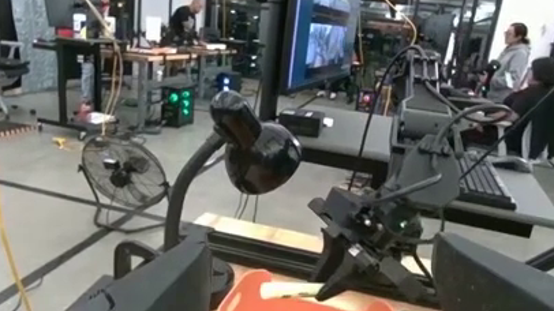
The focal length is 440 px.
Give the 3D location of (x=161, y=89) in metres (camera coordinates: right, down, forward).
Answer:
(-1.363, -0.780, 5.260)

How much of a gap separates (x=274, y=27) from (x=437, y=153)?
738mm

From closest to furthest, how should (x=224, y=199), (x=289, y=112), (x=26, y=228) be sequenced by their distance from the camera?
(x=289, y=112), (x=26, y=228), (x=224, y=199)

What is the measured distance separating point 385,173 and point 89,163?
7.258 ft

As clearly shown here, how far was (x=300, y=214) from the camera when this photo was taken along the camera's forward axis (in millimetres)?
3138

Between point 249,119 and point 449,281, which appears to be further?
point 249,119

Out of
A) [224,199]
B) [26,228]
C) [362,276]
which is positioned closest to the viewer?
[362,276]

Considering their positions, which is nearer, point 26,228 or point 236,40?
point 26,228

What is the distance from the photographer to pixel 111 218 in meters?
2.837

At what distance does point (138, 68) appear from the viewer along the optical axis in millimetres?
5002

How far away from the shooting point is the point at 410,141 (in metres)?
0.548

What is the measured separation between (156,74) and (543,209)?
15.906 ft

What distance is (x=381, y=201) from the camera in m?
0.482

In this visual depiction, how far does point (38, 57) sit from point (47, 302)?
4288 mm

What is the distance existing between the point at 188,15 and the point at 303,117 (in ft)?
15.859

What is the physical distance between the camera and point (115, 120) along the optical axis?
474.4 cm

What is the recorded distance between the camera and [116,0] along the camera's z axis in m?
5.241

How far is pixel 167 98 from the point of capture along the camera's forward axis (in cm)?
530.9

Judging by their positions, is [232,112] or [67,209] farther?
[67,209]

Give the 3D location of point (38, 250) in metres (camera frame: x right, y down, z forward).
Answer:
(-1.292, 0.515, 2.369)

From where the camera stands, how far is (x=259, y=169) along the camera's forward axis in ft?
2.234

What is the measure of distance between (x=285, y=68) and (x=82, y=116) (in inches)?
167.19

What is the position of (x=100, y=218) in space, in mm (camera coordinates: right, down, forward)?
(-1133, 407, 2816)
